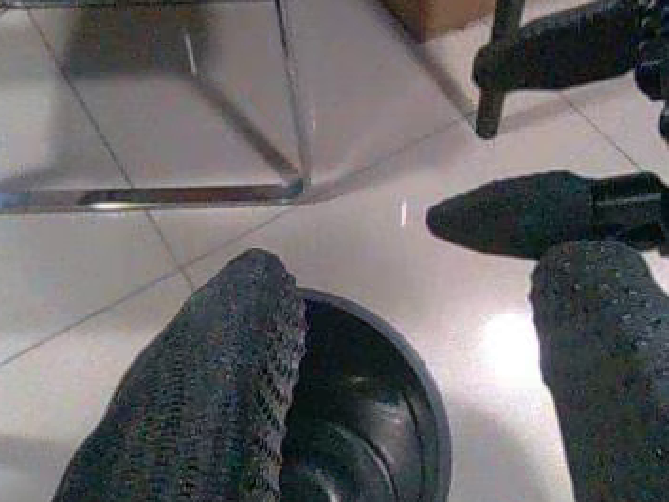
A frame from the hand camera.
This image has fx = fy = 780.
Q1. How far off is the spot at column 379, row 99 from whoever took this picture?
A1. Its depth is about 96.5 centimeters.

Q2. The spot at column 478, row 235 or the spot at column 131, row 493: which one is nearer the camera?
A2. The spot at column 131, row 493 sits closer.

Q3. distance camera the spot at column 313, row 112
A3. Depth: 95.8 centimeters.

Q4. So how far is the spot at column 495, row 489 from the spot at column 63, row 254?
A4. I get 52.9 centimeters.

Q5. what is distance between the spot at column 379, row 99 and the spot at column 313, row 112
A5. That's roughly 8.6 centimeters.

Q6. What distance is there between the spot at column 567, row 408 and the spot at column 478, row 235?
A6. Around 13.7 centimeters.

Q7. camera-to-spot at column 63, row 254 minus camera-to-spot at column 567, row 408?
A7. The spot at column 63, row 254 is 78.5 centimeters farther back.

